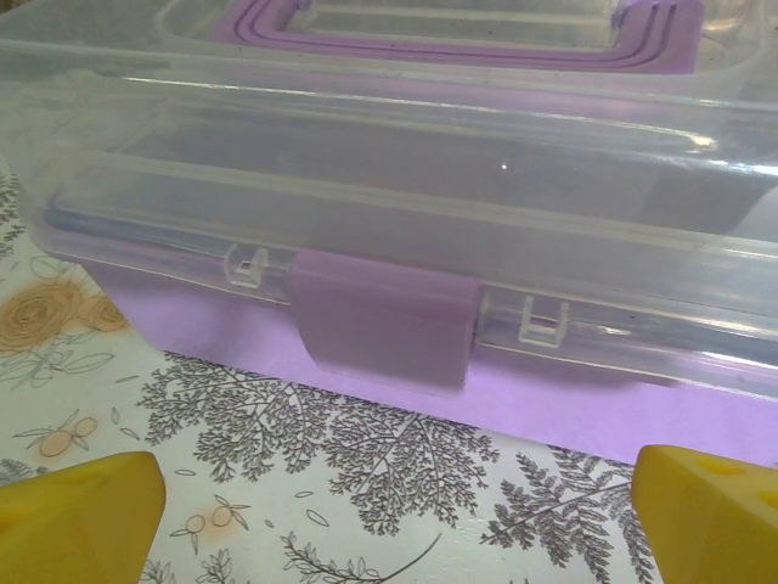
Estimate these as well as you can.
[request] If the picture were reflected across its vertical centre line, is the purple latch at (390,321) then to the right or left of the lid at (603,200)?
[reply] right
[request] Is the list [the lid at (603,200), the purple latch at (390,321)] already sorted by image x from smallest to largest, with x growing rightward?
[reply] no
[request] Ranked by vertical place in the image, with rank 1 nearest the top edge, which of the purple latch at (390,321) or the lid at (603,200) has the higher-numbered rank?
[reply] the purple latch
